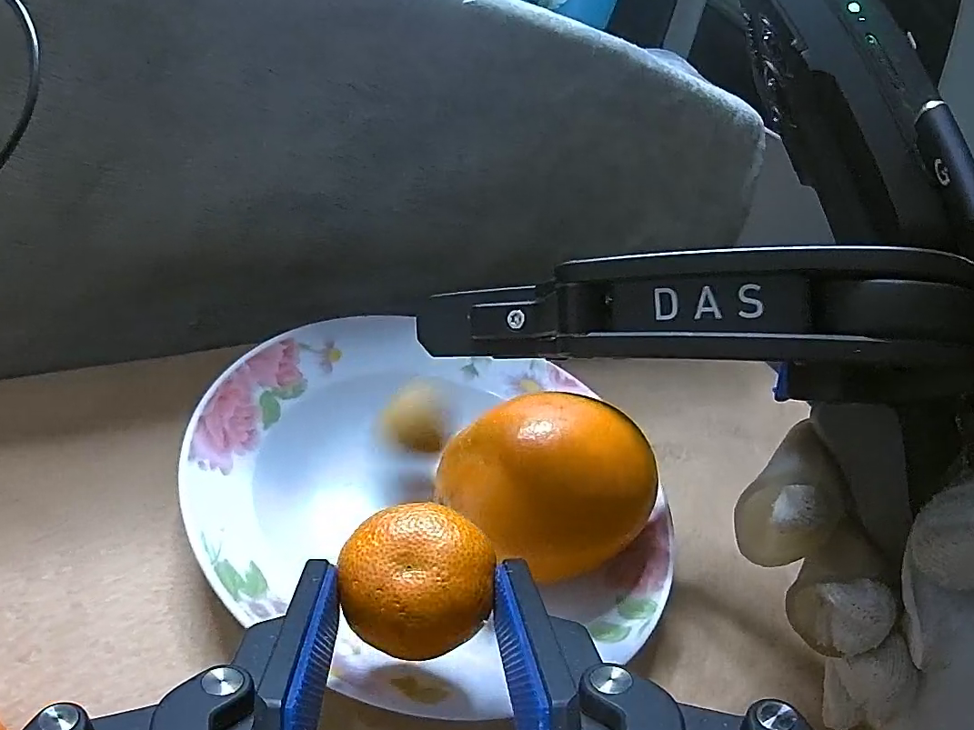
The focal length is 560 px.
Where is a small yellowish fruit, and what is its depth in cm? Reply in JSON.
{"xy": [416, 418], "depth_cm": 23.6}
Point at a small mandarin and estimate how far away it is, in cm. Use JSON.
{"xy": [414, 585], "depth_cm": 11.0}
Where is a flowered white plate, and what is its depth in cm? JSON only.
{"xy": [235, 465], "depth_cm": 18.8}
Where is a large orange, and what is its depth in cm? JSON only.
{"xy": [545, 485], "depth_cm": 16.1}
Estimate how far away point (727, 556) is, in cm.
22.6
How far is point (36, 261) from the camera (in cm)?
19.0
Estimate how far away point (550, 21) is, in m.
0.212
